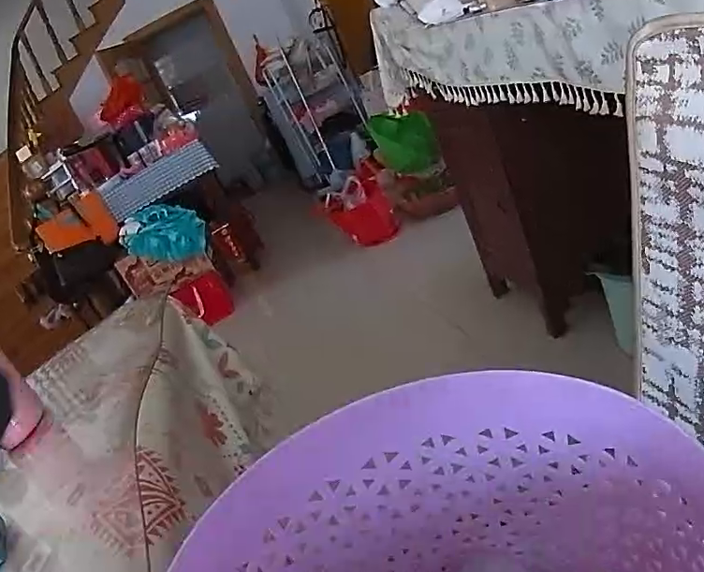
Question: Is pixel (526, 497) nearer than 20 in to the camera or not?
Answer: Yes.

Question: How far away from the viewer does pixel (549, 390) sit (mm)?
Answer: 216 mm.

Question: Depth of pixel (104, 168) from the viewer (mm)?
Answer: 3128 mm.

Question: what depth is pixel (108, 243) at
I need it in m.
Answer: 2.766 m.

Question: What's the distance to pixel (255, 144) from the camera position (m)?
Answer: 4.942 m.

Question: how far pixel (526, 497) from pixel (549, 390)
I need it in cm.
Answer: 6.6 cm.

